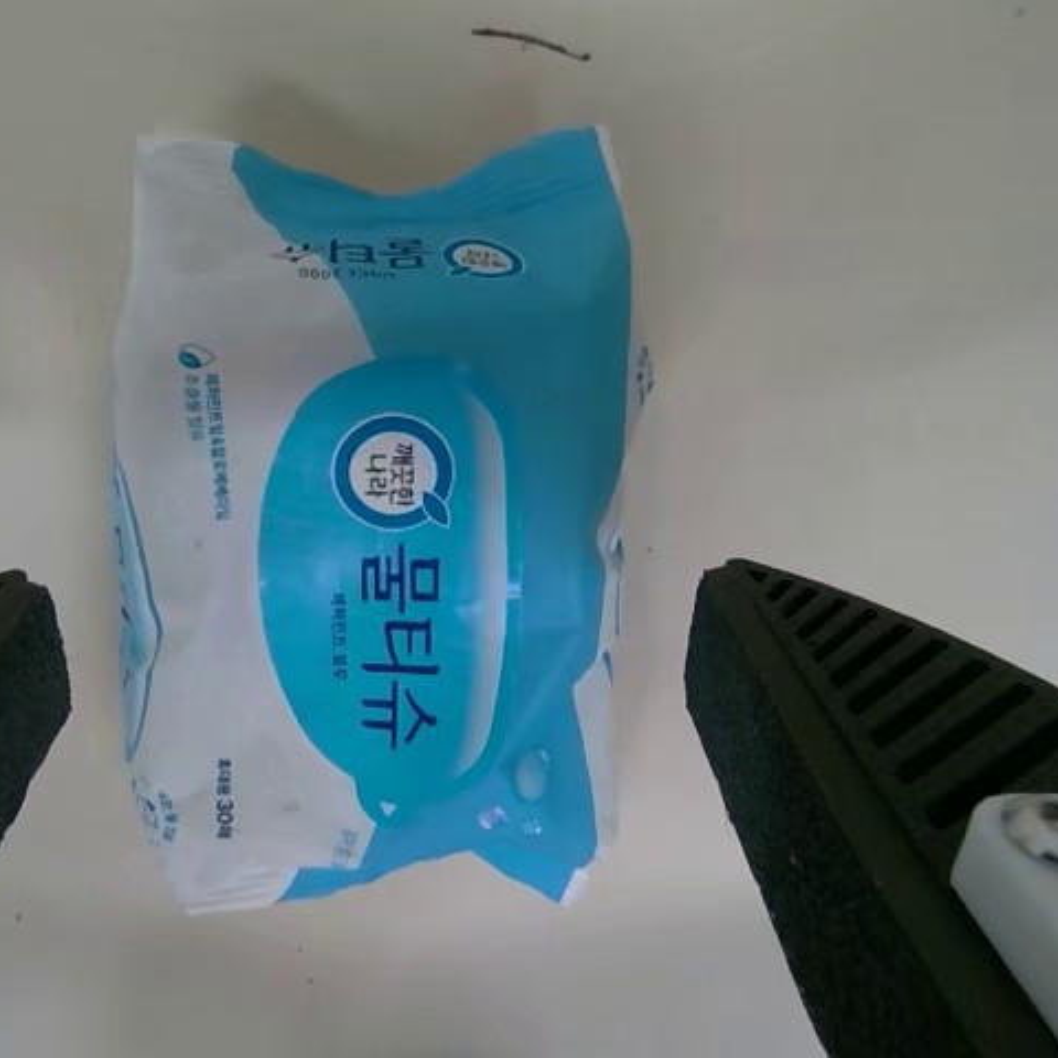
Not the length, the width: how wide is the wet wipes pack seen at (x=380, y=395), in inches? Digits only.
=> 3.0
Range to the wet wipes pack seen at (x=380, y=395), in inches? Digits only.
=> 4.7
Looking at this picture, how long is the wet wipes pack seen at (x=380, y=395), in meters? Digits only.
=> 0.113
